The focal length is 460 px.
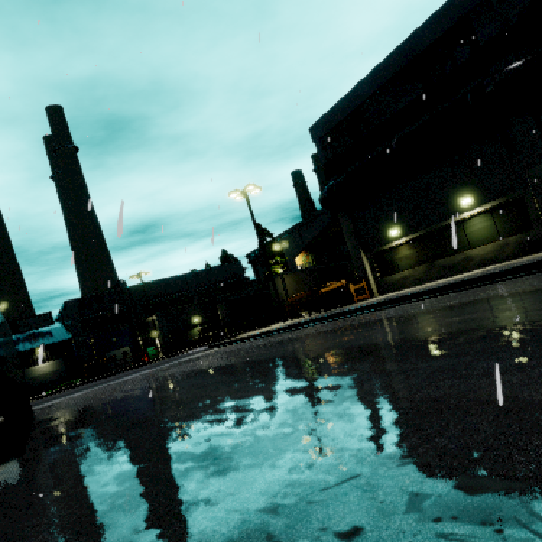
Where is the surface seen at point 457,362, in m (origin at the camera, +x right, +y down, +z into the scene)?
(1.79, 0.90, 4.50)

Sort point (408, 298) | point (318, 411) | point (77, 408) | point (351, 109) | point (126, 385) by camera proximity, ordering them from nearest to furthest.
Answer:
point (318, 411) < point (77, 408) < point (408, 298) < point (126, 385) < point (351, 109)

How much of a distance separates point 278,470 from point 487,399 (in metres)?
1.46

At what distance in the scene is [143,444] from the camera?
5.05 metres

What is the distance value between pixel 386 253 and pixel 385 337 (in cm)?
1820

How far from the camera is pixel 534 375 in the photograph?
333cm

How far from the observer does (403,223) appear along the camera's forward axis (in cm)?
2423

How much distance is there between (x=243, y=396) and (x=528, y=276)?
29.8 feet

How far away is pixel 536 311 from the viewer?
20.0ft

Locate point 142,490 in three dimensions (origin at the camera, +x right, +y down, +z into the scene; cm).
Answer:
(-95, 163, 331)

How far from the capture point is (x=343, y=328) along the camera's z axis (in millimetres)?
13492

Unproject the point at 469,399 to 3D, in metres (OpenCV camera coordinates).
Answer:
(1.36, 0.90, 3.20)

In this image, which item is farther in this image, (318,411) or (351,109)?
(351,109)

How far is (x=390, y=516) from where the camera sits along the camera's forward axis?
74.9 inches

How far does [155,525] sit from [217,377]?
25.2 ft

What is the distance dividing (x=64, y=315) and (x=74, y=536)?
64.0 meters

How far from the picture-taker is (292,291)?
3910 centimetres

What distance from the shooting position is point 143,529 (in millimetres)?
2542

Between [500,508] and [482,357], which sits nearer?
[500,508]

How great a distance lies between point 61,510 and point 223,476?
4.53 feet

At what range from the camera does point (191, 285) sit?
64.1m

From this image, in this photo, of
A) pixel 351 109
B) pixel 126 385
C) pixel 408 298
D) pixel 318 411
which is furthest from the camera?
pixel 351 109
